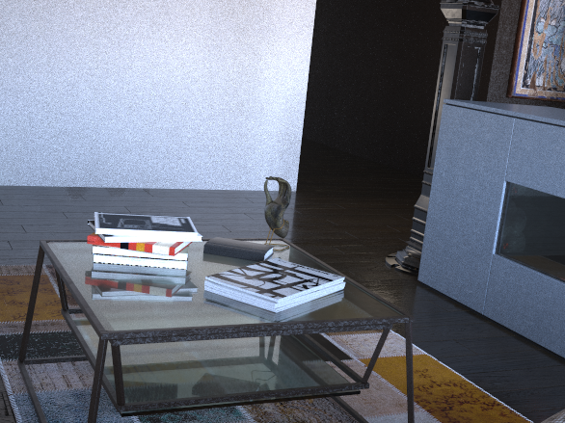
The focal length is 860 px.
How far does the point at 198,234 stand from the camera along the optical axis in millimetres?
2318

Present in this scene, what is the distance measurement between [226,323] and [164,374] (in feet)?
1.03

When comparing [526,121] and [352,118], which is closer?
[526,121]

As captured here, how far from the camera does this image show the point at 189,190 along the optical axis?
5575mm

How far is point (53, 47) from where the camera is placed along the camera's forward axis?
507 cm

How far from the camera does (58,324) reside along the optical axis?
2.89 metres

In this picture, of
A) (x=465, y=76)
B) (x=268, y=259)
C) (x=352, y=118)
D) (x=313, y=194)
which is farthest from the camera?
(x=352, y=118)

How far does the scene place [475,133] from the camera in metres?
3.53

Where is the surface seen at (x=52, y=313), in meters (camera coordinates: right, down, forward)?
(-0.81, 0.36, 2.99)

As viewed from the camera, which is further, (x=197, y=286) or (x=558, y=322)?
(x=558, y=322)

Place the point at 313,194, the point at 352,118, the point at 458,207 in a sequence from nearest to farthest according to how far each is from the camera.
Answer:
1. the point at 458,207
2. the point at 313,194
3. the point at 352,118

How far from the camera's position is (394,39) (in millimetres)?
7607

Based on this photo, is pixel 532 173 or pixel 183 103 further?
pixel 183 103

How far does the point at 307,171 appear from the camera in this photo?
6.91 m

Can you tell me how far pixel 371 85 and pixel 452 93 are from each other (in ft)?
13.2

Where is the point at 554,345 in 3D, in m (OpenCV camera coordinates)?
(0.99, 0.49, 3.10)

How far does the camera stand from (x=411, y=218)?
5.41 m

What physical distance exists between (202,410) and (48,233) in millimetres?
2036

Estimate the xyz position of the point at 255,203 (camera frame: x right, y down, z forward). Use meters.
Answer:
(-0.17, -0.05, 5.36)

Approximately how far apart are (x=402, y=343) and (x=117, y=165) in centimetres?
286

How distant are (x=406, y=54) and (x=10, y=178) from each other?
3738 mm

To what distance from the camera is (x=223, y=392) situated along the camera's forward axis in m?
2.02

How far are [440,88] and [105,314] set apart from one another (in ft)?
8.59
